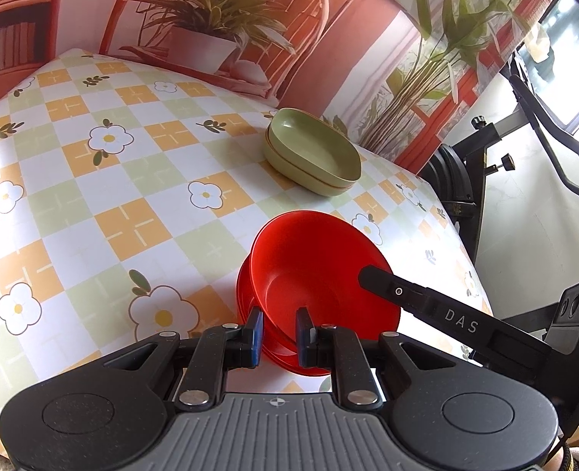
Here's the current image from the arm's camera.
Looking at point column 461, row 410 and point column 392, row 93, what sits nearer the lens is point column 461, row 410.
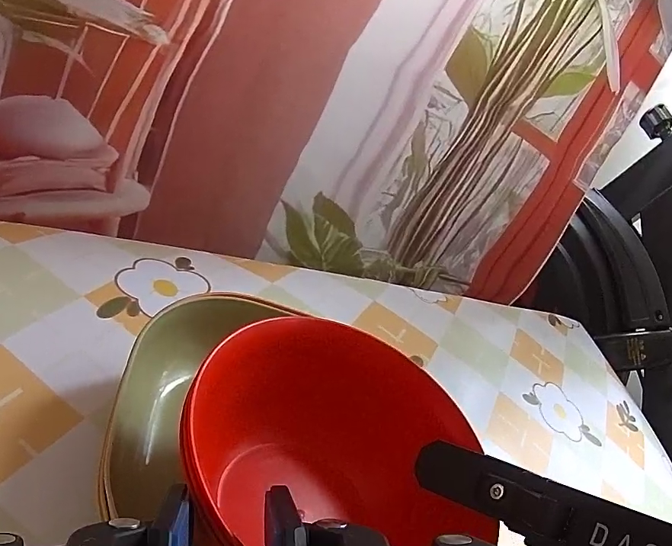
Looking at point column 97, row 130 and point column 665, row 41, what sits nearer the lens is point column 97, row 130.
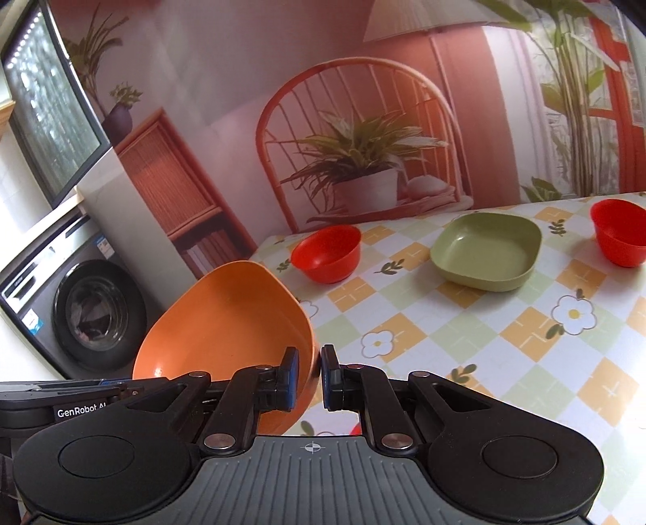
Looking at point column 95, row 355 and point column 449, row 326, what sits nearer the lens is point column 449, row 326.
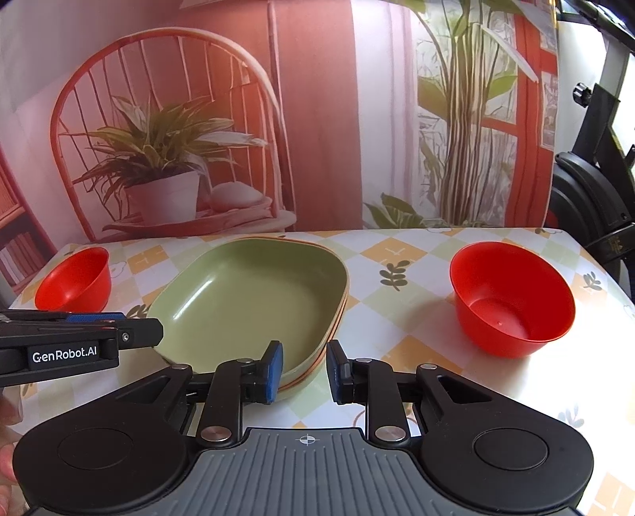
Looking at point column 449, row 312 and point column 348, row 246, what sits nearer the lens is point column 449, row 312.
